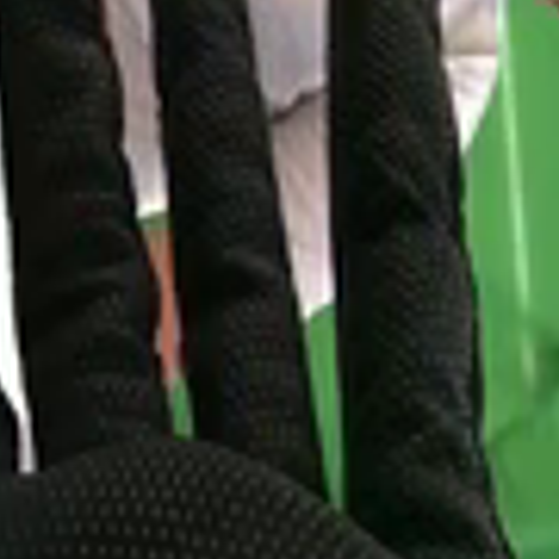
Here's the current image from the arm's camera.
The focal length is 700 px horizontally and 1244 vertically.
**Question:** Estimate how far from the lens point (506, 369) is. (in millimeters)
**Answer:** 1405 mm.

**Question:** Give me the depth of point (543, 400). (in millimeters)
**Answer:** 1400 mm.

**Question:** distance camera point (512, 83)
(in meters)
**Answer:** 1.385 m.

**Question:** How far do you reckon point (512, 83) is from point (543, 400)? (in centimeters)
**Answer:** 33.6 cm.

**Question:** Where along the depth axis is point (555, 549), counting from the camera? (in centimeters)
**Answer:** 140.7 cm.

